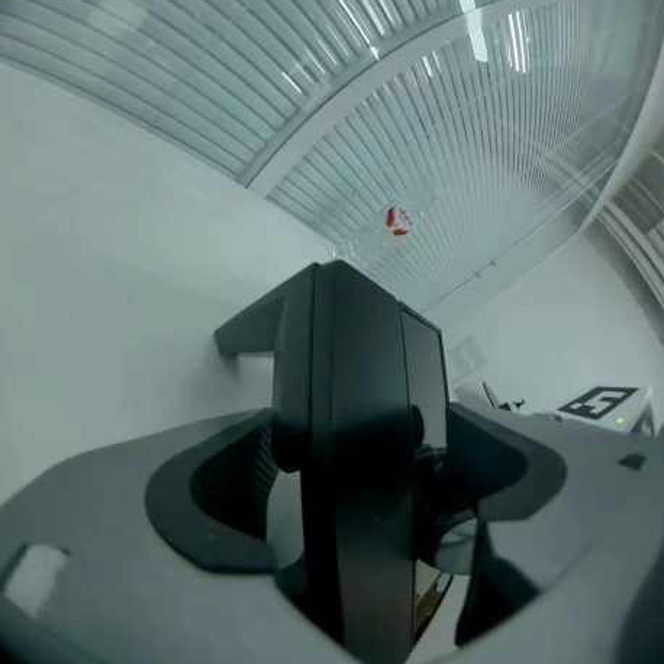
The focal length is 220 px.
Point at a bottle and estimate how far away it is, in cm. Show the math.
Location: (390, 228)
Endpoints: (377, 214), (401, 243)
Span in the image = sqrt((401 - 377)^2 + (243 - 214)^2) = 38 px
True span ≈ 6.5 cm
Distance from the camera = focal length * true span / span in the image = 220 * 6.5 / 38 = 37.6 cm
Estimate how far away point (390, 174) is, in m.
0.41
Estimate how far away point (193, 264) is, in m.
0.15
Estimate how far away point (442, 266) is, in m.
0.86
